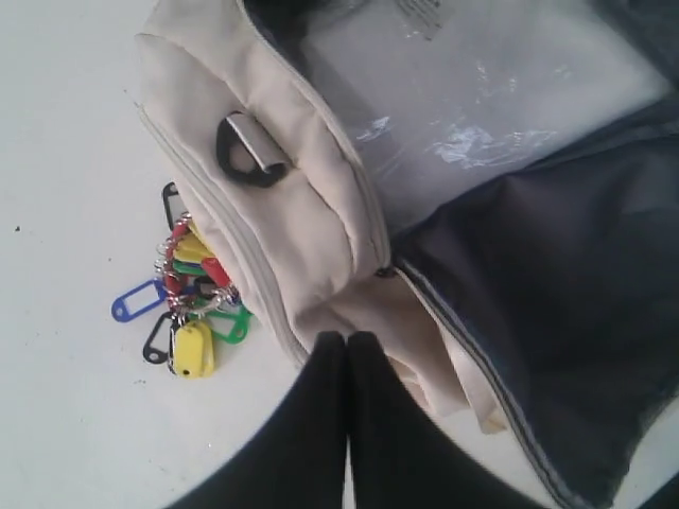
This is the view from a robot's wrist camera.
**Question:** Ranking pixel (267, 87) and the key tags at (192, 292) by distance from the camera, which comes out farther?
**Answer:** the key tags at (192, 292)

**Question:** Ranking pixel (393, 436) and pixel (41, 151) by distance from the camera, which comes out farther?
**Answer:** pixel (41, 151)

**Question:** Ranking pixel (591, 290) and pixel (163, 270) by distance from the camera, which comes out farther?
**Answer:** pixel (163, 270)

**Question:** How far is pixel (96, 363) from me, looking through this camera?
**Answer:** 16.5 in

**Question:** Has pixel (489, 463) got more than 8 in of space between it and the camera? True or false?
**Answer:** true

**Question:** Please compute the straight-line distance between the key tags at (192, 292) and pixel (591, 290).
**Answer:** 11.3 in

